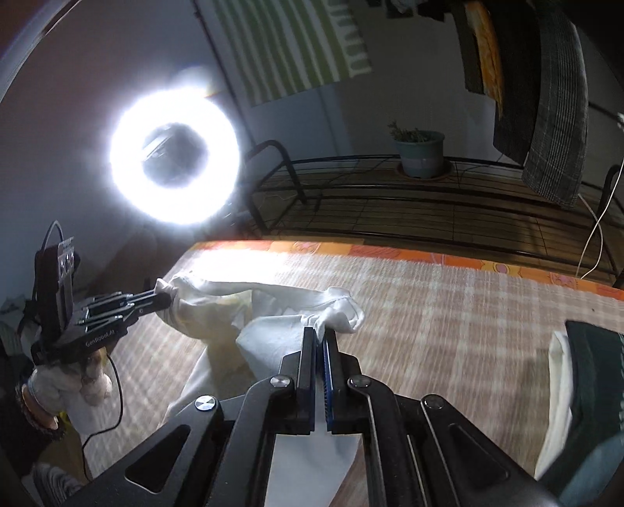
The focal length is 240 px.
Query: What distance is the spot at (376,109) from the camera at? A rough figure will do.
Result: 968mm
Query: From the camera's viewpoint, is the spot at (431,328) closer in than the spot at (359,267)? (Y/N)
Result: Y
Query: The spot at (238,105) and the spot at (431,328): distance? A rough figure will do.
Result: 943mm
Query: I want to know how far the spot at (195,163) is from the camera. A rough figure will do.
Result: 390mm
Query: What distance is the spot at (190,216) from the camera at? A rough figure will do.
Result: 466mm
